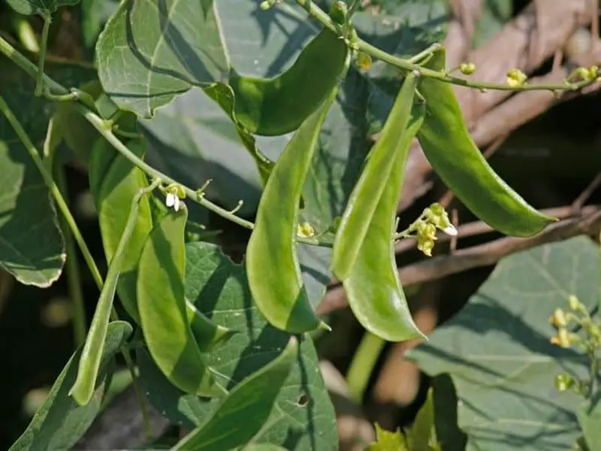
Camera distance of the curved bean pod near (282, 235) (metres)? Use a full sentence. Relative to the camera, the curved bean pod near (282, 235) sits at a depth of 0.468 meters.
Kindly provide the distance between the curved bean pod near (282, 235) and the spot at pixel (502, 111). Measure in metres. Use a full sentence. Taking depth into account, the curved bean pod near (282, 235) and the spot at pixel (502, 111) are 0.279 meters apart.
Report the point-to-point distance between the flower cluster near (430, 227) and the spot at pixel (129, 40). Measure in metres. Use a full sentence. distance from the flower cluster near (430, 227) to the spot at pixel (129, 40) is roughly 0.140 meters
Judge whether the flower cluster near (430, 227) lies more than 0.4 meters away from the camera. yep
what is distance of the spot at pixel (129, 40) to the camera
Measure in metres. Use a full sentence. In this image, the depth of the spot at pixel (129, 40) is roughly 0.546 meters.
